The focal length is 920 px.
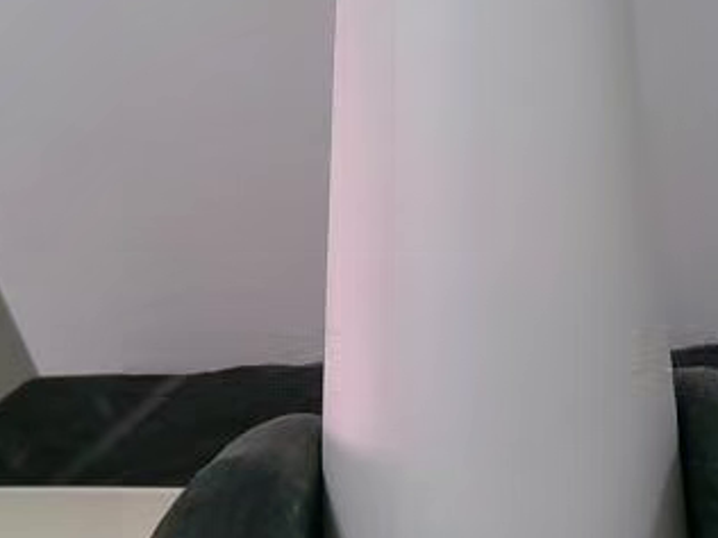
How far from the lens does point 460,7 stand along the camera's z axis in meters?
0.083

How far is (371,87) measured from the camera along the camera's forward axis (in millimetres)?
85

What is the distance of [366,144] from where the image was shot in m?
0.084

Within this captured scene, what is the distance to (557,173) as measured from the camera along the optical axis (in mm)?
77

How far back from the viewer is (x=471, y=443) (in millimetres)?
69

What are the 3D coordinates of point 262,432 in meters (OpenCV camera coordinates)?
(-0.009, 0.015, 0.082)

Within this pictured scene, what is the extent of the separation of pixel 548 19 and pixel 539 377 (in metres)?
0.033

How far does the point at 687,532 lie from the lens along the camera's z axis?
0.073 meters

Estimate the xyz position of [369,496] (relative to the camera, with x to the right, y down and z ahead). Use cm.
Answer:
(0.1, 1.8, 7.3)

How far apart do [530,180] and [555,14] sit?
0.055 feet

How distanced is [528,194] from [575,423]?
0.019m

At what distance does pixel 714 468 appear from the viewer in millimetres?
69

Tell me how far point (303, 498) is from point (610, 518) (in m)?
0.024

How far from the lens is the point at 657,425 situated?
0.074 meters

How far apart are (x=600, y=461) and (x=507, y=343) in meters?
0.012

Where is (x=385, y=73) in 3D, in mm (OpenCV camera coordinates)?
(3, -17, 84)

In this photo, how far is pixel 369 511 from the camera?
0.073m
